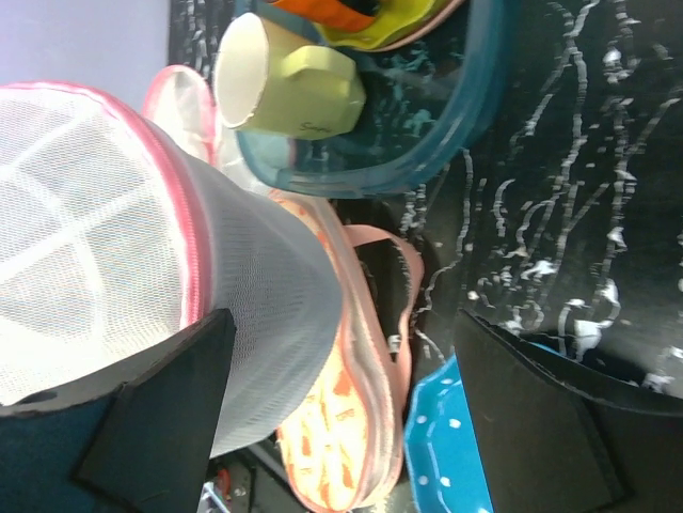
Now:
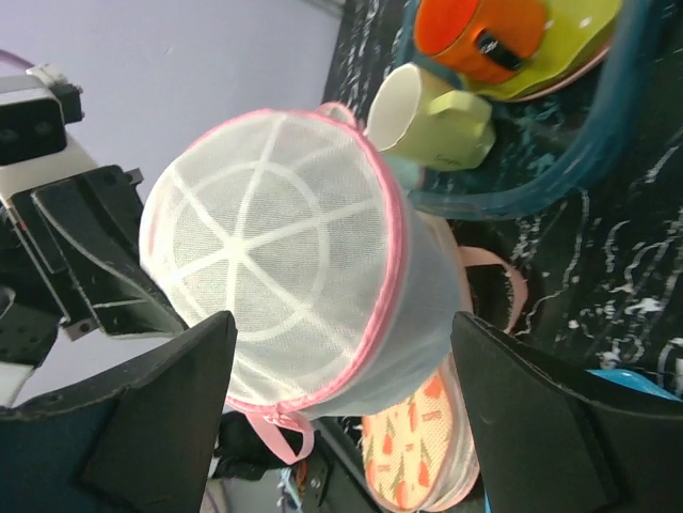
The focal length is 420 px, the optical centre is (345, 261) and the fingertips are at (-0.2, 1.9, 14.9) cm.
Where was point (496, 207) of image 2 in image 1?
[375, 185]
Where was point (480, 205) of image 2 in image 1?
[358, 183]
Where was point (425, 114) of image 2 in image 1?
[278, 78]
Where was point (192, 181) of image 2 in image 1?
out of view
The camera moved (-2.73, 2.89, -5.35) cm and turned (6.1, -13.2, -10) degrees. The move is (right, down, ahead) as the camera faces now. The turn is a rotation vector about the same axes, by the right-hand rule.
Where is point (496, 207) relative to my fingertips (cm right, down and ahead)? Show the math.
Match in image 1: (375, 185)
Lens distortion: small
Without the rotation = (375, 185) rotated by (-6.1, 13.2, 10) degrees = (484, 243)
Shift in y = 243 − 207 = 36 px
Pixels from centre = 243 − 261 = -18 px
Depth = (focal length × move down − pixels from centre × move ahead) / shift = (420 × 2.89 − (-18) × (-5.35)) / 36 = (1213.8 − 96.3) / 36 = 1117.5 / 36 = 31.0 cm
Right of the camera = (x − centre x) × depth / focal length = (496 − 345) × 31.0 / 420 = 11.1 cm
Down from the camera = (y − centre y) × depth / focal length = (207 − 261) × 31.0 / 420 = -4.0 cm
Offset = (right, down, depth) − fingertips = (11.1, -4.0, 31.0) − (-0.2, 1.9, 14.9) = (11.3, -5.9, 16.1) cm
Between the fingers? no
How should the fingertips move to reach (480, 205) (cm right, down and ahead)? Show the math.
Match in image 1: (358, 183)
Lens distortion: small
Without the rotation = (358, 183) rotated by (-6.1, 13.2, 10) degrees = (466, 239)
Shift in y = 239 − 205 = 34 px
Pixels from centre = 239 − 261 = -22 px
Depth = (focal length × move down − pixels from centre × move ahead) / shift = (420 × 2.89 − (-22) × (-5.35)) / 34 = (1213.8 − 117.7) / 34 = 1096.1 / 34 = 32.2 cm
Right of the camera = (x − centre x) × depth / focal length = (480 − 345) × 32.2 / 420 = 10.3 cm
Down from the camera = (y − centre y) × depth / focal length = (205 − 261) × 32.2 / 420 = -4.3 cm
Offset = (right, down, depth) − fingertips = (10.3, -4.3, 32.2) − (-0.2, 1.9, 14.9) = (10.5, -6.2, 17.3) cm
Between the fingers? no
